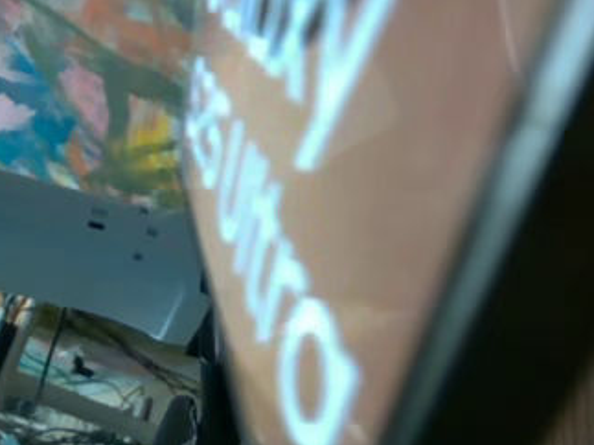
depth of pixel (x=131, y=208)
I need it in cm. about 31.9 cm
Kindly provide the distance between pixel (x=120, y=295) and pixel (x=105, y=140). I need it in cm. about 98.2 cm
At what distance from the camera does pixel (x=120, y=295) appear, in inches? about 11.9 in
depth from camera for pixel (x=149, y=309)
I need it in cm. about 30.9 cm
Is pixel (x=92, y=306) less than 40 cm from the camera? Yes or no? yes
